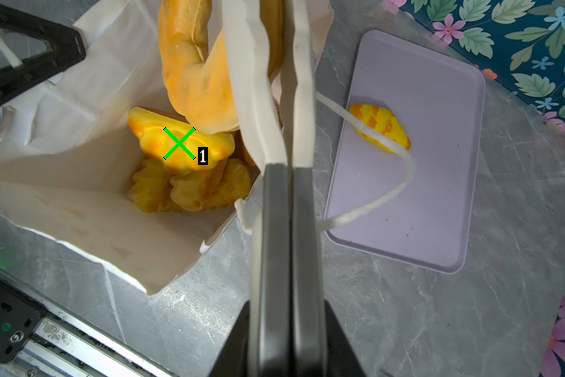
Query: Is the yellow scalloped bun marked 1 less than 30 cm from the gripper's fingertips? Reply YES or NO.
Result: YES.
